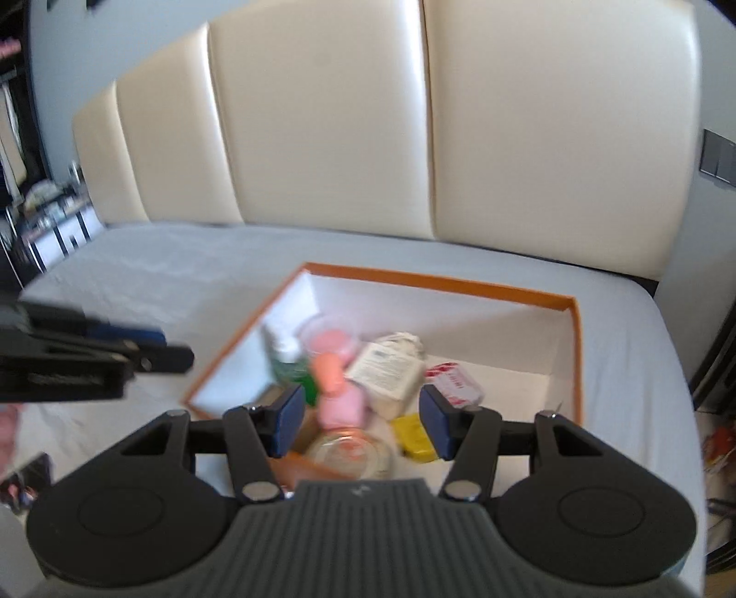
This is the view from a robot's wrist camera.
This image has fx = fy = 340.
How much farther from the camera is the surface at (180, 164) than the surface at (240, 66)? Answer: From the viewpoint, the surface at (180, 164) is farther than the surface at (240, 66) by approximately 22.3 centimeters.
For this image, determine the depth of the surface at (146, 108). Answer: The surface at (146, 108) has a depth from the camera of 68.3 centimeters.
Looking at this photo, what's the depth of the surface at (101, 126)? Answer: Relative to the camera, the surface at (101, 126) sits at a depth of 77.5 centimeters.
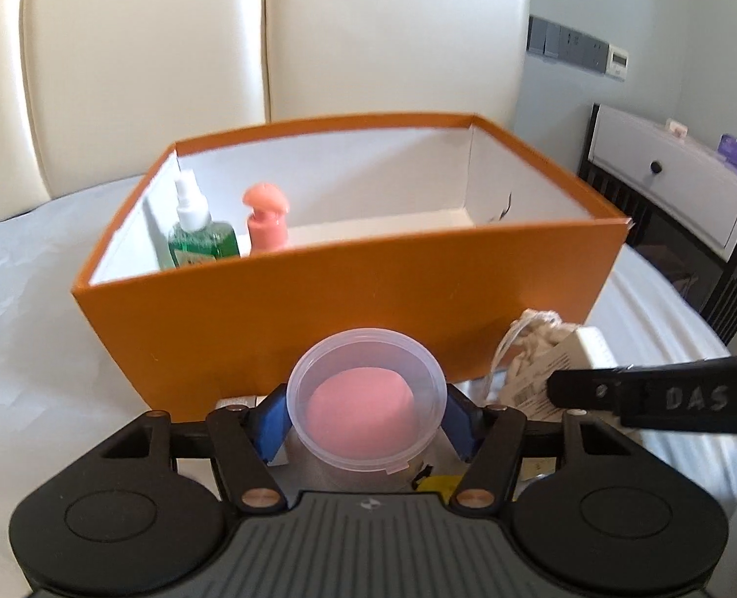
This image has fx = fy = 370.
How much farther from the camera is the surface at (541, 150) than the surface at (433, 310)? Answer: From the viewpoint, the surface at (541, 150) is farther than the surface at (433, 310) by approximately 58.3 centimeters.
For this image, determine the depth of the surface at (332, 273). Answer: The surface at (332, 273) has a depth from the camera of 15.4 centimeters.
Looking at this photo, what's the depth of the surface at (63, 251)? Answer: Relative to the camera, the surface at (63, 251) sits at a depth of 36.3 centimeters.
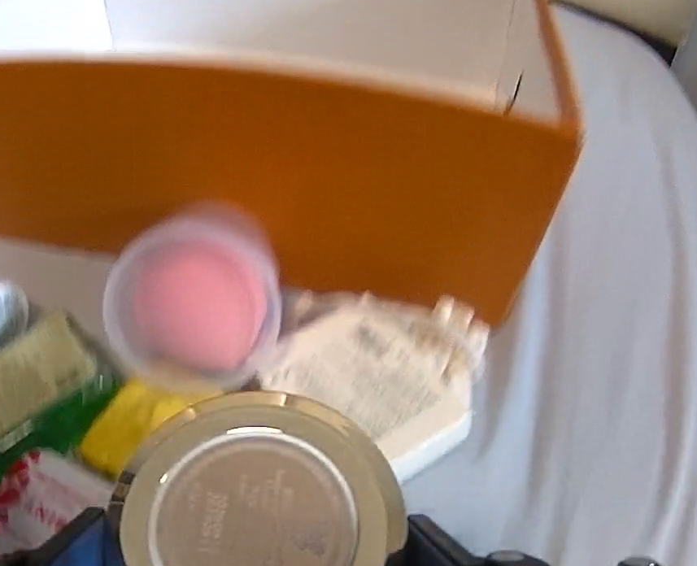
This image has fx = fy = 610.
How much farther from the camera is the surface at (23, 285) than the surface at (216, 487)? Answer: From the viewpoint, the surface at (23, 285) is farther than the surface at (216, 487) by approximately 19.2 centimeters.
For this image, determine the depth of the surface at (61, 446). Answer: The surface at (61, 446) has a depth from the camera of 23.7 centimeters.
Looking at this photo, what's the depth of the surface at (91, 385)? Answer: Relative to the camera, the surface at (91, 385) sits at a depth of 24.6 centimeters.
